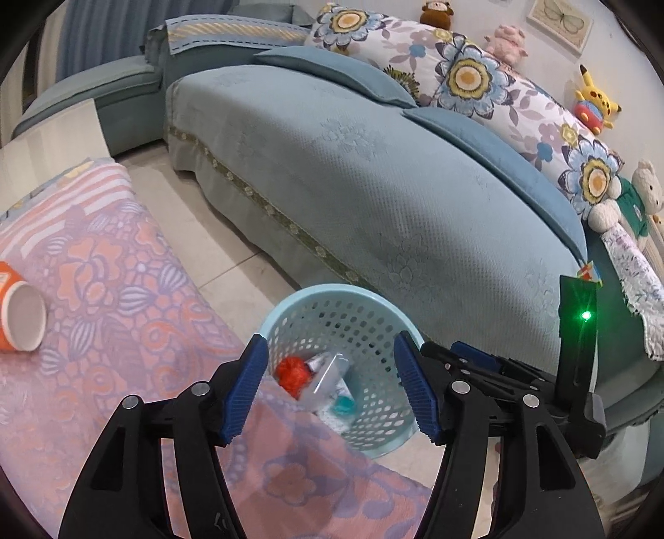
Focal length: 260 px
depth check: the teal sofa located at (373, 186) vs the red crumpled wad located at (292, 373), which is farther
The red crumpled wad.
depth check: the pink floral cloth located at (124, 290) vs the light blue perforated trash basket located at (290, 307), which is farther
The light blue perforated trash basket.
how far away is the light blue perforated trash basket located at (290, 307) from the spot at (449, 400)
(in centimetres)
31 cm.
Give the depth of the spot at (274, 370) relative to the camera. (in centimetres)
47 cm.
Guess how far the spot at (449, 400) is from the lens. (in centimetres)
7 cm.
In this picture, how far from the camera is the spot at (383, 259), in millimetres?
444 mm.
